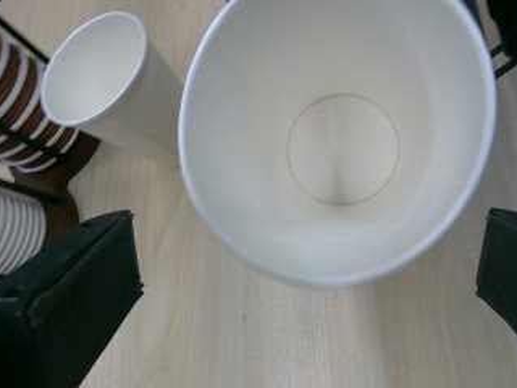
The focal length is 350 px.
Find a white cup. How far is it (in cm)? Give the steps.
Pixel: (118, 60)
Edge pixels: (103, 139), (145, 28)
Apparent span = √((145 − 103)² + (139 − 28)²) = 119 px
Physical span ≈ 6.8 cm
Distance from the camera = focal length × physical span ÷ apparent span = 350 × 6.8 ÷ 119 = 20.0 cm
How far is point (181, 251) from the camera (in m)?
0.247
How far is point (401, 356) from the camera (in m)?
0.183
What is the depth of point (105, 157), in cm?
30.1
